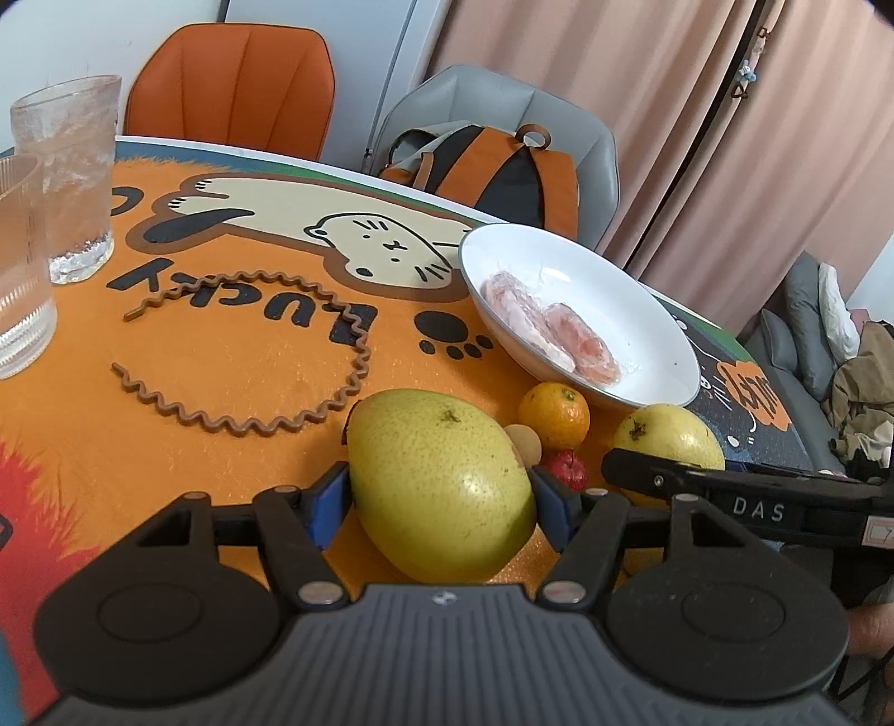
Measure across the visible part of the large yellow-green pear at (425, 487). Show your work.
Real size ≈ 5.6 cm
Opposite edges: (352, 498), (526, 472)
Size in pixels = √((526 − 352)² + (498 − 472)²) = 176 px
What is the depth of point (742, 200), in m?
1.270
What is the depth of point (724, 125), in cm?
107.9
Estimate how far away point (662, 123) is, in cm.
114.8
